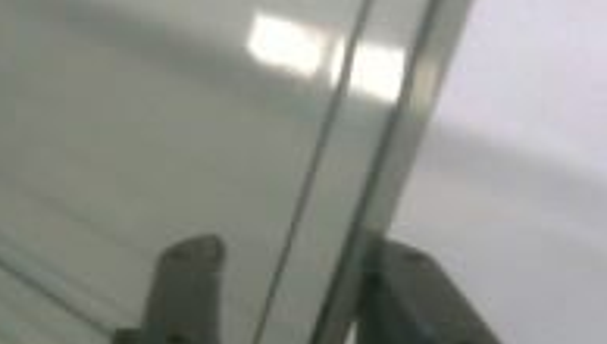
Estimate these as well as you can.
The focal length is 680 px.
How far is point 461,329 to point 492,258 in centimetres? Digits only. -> 7.7
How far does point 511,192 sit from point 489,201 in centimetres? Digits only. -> 0.5
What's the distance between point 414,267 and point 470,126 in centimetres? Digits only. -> 7.9
